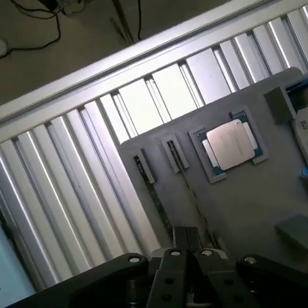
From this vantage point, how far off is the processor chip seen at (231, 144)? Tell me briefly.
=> Roughly 24.6 cm from the viewpoint.
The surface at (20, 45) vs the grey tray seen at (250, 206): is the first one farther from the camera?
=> Yes.
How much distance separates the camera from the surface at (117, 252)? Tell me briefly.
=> The camera is 27.4 cm from the surface at (117, 252).
